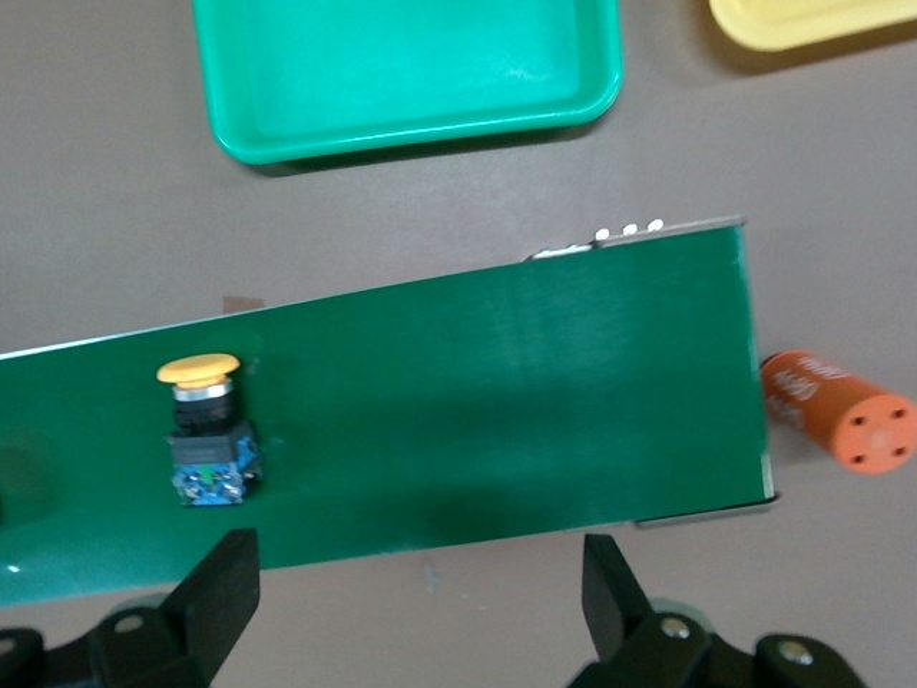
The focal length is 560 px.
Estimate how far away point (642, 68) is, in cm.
34.3
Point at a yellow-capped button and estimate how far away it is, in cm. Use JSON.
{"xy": [195, 371], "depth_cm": 28.6}
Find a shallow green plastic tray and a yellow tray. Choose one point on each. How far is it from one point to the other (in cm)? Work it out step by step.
Shallow green plastic tray: pixel (307, 78), depth ≈ 35.6 cm
Yellow tray: pixel (760, 25), depth ≈ 33.3 cm
Difference across the image ≈ 28.2 cm
Depth difference = 35.6 - 33.3 = 2.3 cm
Distance = √(difference across the image² + depth difference²) = √(28.2² + 2.3²) = 28.3 cm
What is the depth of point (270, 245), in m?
0.370
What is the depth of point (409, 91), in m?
0.352
